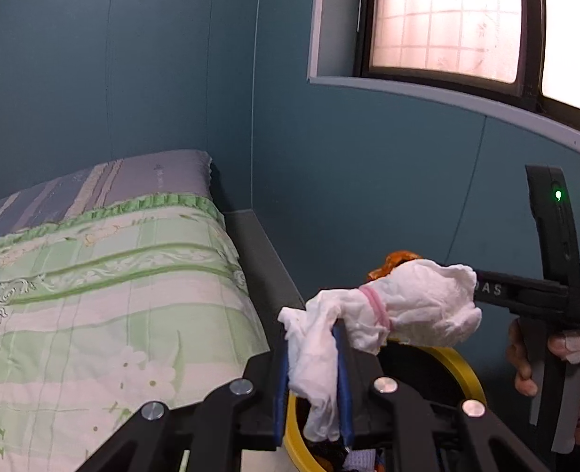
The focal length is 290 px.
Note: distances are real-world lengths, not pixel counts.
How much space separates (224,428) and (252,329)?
42.8cm

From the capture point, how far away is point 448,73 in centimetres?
54.2

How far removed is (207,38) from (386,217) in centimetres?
144.6

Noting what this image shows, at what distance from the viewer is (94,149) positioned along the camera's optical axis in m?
1.364

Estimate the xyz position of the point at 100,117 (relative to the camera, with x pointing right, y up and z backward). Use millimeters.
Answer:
(-1087, 695, -1297)

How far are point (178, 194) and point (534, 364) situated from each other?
0.972 m

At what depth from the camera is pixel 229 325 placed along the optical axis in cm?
43.5

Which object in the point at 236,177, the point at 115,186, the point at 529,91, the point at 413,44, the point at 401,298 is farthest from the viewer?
the point at 236,177

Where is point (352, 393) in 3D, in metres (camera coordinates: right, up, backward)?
(0.018, -0.046, -0.074)

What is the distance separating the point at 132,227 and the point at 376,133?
2.037ft

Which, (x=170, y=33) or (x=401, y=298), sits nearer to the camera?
(x=401, y=298)

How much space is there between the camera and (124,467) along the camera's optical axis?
0.046m

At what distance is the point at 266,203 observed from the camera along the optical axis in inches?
61.25

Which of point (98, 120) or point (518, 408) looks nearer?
point (518, 408)

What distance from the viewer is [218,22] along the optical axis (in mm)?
1269

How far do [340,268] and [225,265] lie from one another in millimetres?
385

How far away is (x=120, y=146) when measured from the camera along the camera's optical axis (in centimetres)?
142.6

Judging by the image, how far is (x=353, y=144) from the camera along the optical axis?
691mm

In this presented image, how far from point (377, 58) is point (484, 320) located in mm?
824

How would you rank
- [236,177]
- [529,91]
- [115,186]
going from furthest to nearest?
[236,177], [115,186], [529,91]

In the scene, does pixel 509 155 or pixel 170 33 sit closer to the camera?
pixel 509 155

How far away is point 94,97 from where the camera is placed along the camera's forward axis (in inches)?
48.23

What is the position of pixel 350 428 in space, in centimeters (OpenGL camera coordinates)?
(1.5, -5.0, -6.2)
